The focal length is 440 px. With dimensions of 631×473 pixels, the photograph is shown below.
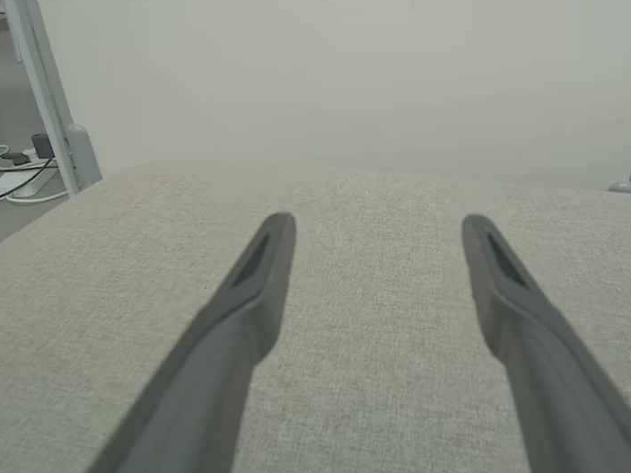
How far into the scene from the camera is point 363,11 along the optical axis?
605 mm

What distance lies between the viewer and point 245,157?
813 millimetres

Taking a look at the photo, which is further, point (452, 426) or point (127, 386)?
point (127, 386)

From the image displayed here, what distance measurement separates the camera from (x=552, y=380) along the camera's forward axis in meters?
0.06

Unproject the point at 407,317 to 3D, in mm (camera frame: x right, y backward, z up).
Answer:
(53, -250, -46)

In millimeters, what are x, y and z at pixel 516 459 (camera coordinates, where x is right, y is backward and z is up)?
(84, -180, -94)

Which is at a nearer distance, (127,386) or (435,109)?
(127,386)

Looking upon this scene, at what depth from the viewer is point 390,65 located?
2.087ft

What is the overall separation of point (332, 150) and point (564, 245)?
1.664 feet

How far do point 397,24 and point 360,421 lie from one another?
56.1 cm

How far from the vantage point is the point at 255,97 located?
742 mm

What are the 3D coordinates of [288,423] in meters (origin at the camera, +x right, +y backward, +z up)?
(-0.011, -0.209, -0.083)

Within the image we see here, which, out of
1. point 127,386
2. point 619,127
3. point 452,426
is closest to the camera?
point 452,426

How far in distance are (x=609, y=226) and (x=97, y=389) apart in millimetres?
349

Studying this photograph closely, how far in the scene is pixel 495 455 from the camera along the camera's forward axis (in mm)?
182

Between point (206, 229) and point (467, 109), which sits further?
point (467, 109)

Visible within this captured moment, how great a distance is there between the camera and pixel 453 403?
20.3 centimetres

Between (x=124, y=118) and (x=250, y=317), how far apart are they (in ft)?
2.87

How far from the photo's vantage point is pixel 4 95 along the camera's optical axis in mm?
1823

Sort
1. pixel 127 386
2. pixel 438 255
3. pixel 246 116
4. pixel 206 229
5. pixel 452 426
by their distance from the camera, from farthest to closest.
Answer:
1. pixel 246 116
2. pixel 206 229
3. pixel 438 255
4. pixel 127 386
5. pixel 452 426

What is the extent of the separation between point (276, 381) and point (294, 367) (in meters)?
0.01

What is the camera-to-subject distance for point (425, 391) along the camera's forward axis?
21.1cm

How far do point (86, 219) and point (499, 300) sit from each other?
1.247 ft
